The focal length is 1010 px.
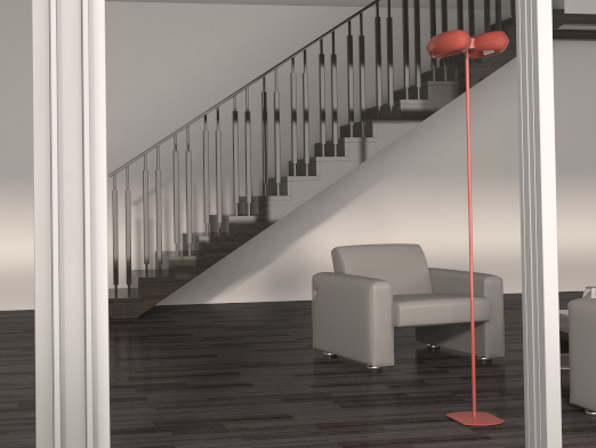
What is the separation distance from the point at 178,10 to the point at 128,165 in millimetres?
1960

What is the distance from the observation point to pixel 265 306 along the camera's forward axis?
9.76 meters

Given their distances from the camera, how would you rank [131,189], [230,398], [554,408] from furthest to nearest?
[131,189] → [230,398] → [554,408]

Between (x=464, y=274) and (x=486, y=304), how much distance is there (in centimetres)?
34

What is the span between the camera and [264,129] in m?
9.19

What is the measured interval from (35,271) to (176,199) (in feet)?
19.1

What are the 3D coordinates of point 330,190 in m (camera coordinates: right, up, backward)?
(0.33, 0.35, -10.40)

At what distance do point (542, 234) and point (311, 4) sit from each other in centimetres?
820

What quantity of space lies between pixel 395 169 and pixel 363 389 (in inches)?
207

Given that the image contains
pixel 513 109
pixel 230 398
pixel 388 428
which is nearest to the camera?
pixel 388 428

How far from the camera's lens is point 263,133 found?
30.2 feet

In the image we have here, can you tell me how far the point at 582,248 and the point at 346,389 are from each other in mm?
6254

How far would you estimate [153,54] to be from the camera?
389 inches

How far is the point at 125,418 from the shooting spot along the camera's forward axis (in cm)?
483

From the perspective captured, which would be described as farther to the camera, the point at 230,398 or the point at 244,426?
the point at 230,398

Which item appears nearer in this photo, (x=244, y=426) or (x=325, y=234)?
(x=244, y=426)

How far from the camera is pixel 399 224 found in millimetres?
10597

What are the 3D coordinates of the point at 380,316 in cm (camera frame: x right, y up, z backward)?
(49, -54, -612)

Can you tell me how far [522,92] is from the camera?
3.66 meters

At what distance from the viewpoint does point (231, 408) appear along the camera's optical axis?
200 inches

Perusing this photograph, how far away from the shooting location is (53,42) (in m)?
3.06

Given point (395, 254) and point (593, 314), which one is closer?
point (593, 314)

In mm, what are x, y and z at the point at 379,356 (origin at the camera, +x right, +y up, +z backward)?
(480, -781, -6123)
